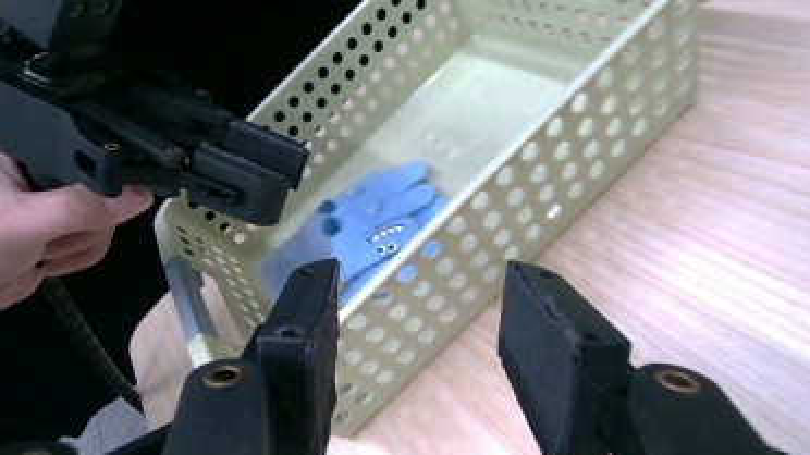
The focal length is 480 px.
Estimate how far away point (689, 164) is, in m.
0.237
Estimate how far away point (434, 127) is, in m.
0.356
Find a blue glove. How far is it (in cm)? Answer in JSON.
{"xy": [362, 223], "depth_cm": 30.9}
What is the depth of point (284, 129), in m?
0.354
